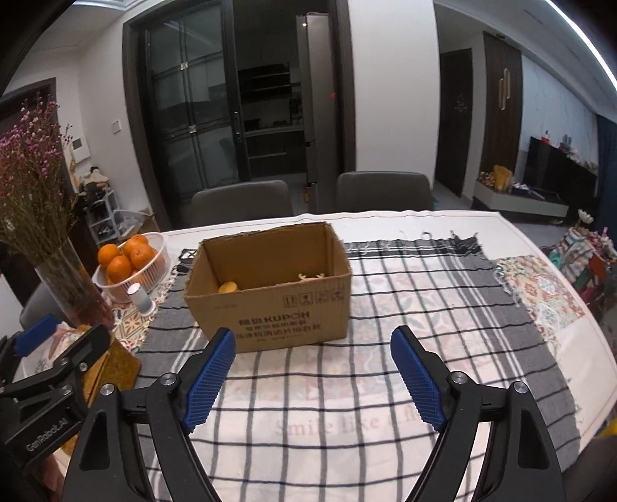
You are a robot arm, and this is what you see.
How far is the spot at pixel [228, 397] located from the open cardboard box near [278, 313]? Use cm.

It comes to 16.3 cm.

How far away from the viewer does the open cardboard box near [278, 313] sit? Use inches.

Estimated at 12.8 in.

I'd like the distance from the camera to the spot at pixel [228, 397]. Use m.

0.317 m or so.

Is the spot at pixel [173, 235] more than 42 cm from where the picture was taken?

yep

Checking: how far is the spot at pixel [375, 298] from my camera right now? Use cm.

Roughly 46.4 cm from the viewpoint.

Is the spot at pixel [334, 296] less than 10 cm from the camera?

nope

